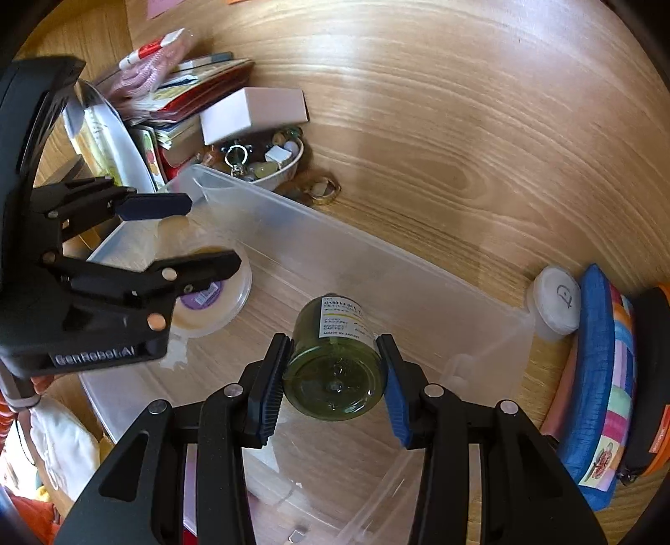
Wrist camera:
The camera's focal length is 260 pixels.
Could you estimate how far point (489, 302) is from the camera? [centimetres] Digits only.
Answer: 10.7
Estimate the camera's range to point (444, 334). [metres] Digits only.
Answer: 0.146
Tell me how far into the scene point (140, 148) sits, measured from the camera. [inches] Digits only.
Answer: 7.3
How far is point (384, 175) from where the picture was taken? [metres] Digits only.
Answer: 0.223
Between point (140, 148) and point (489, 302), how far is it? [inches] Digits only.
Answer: 12.4
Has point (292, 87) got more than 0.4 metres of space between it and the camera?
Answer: No.
